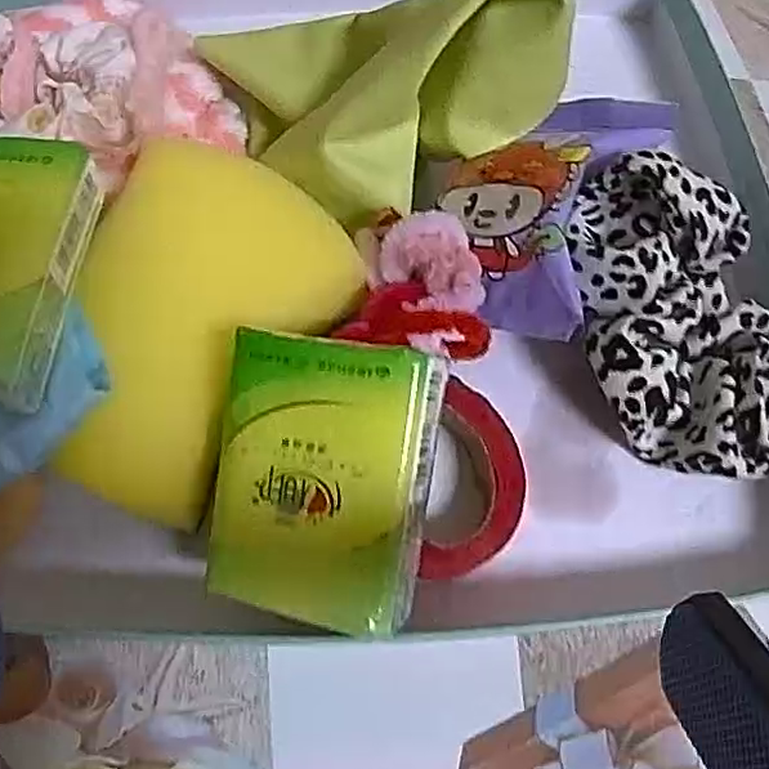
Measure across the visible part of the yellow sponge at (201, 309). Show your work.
Physical span ≈ 9.3 cm
Endpoints: (94, 493), (280, 175)
Span in the image = √((280 − 94)² + (493 − 175)²) = 368 px
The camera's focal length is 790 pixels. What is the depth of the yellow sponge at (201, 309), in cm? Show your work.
Depth = focal length × physical span ÷ span in the image = 790 × 9.3 ÷ 368 = 20.0 cm
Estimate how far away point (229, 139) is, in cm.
23.8
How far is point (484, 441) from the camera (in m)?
0.201
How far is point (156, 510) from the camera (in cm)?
18.8
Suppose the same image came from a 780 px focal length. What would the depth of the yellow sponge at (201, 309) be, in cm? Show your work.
Depth = focal length × physical span ÷ span in the image = 780 × 9.3 ÷ 368 = 19.7 cm
